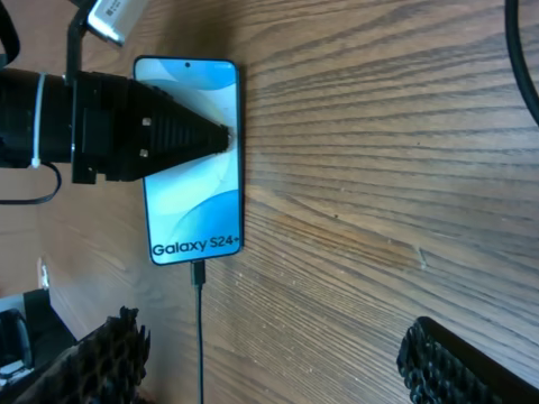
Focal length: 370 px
the phone separation from fingertips: 8 in.
